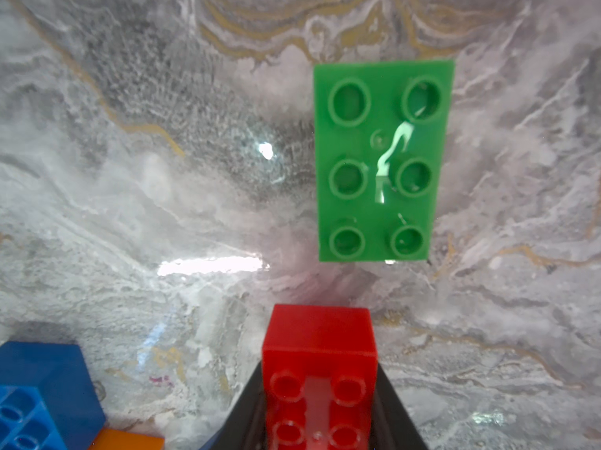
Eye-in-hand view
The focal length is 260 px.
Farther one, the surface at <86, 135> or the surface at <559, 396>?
surface at <559, 396>
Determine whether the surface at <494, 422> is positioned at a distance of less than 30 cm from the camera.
yep
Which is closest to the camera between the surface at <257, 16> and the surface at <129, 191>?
surface at <257, 16>
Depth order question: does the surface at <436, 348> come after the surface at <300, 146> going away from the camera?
yep
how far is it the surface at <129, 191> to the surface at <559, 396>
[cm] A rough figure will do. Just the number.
20
